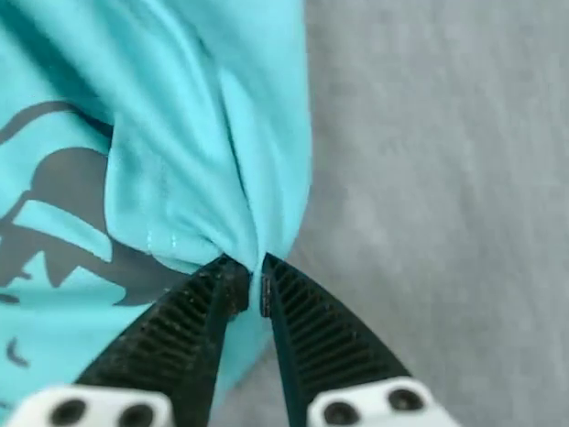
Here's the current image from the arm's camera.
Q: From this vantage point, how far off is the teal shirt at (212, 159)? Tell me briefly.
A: It's 144 mm away.
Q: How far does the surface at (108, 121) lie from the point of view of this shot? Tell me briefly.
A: That's 147 mm.
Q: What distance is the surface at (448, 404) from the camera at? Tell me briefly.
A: I'd say 190 mm.
